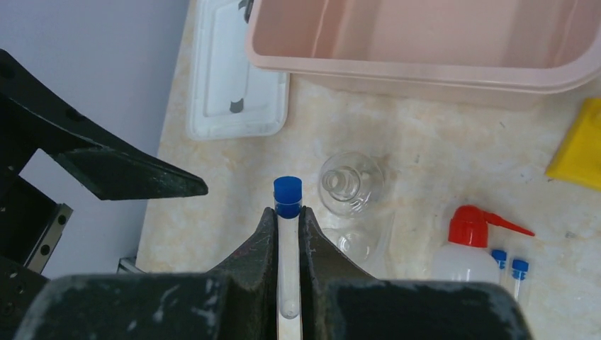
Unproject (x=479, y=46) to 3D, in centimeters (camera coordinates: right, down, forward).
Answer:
(19.5, -13.7, 33.0)

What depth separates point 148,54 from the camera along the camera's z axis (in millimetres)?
622

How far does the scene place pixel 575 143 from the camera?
27.1 cm

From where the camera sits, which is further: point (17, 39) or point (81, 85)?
point (81, 85)

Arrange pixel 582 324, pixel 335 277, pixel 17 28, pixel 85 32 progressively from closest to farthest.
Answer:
pixel 335 277, pixel 582 324, pixel 17 28, pixel 85 32

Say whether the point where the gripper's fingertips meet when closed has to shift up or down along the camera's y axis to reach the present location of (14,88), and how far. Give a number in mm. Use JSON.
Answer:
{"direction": "up", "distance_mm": 60}

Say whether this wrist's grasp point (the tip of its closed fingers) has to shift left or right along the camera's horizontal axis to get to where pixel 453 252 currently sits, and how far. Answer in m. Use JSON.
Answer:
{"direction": "right", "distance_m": 0.149}

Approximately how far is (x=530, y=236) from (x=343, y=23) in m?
0.34

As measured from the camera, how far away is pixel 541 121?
29.8cm

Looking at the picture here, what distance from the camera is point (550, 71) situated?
0.18m

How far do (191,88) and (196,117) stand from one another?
61 millimetres

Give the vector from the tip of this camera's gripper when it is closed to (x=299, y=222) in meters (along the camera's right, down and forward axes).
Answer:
(0.003, 0.000, -0.026)

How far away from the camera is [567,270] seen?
10.90 inches

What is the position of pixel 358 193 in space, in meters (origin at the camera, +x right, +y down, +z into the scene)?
(0.061, 0.023, 0.328)

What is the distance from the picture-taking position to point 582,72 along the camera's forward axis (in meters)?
0.17

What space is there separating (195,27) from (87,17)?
178 millimetres

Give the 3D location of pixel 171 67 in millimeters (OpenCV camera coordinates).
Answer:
(-283, -229, 668)

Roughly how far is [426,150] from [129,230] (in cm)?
62.0

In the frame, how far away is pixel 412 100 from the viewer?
0.36 metres

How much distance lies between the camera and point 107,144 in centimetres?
16.8

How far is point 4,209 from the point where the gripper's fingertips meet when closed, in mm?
154

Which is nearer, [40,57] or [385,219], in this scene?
[385,219]

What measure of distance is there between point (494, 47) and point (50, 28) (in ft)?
2.09

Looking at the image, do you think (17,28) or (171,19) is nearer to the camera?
(17,28)

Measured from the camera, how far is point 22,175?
1.632 feet

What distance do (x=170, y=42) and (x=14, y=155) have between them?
58.0 centimetres

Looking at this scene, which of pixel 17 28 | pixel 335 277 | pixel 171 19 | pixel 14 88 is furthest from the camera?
pixel 171 19
